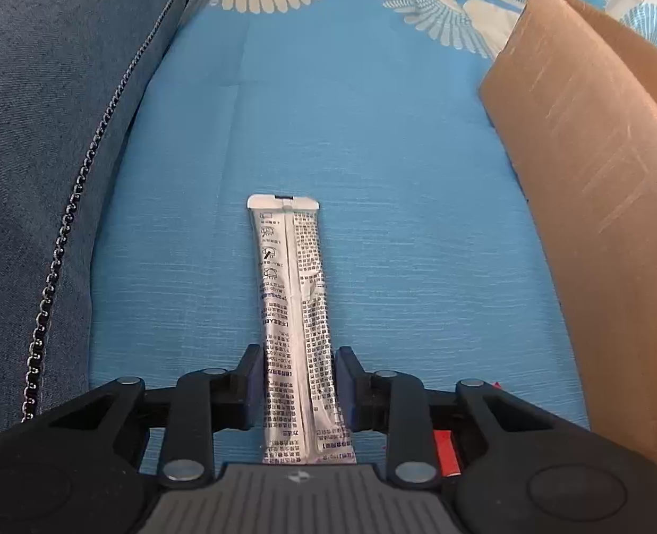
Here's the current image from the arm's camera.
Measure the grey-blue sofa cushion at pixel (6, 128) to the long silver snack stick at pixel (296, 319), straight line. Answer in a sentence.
Between the grey-blue sofa cushion at pixel (6, 128) and the long silver snack stick at pixel (296, 319), the distance is 5.5 in.
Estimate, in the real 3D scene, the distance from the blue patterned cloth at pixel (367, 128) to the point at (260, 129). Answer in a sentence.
The direct distance between the blue patterned cloth at pixel (367, 128) and the point at (260, 129) works out to 2.9 in.
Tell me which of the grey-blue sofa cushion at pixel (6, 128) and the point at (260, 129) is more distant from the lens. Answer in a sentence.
Comparing the grey-blue sofa cushion at pixel (6, 128) with the point at (260, 129), the object at greater depth is the point at (260, 129).
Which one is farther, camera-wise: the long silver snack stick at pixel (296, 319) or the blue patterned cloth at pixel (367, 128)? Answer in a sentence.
Of the long silver snack stick at pixel (296, 319) and the blue patterned cloth at pixel (367, 128), the more remote from the camera is the blue patterned cloth.
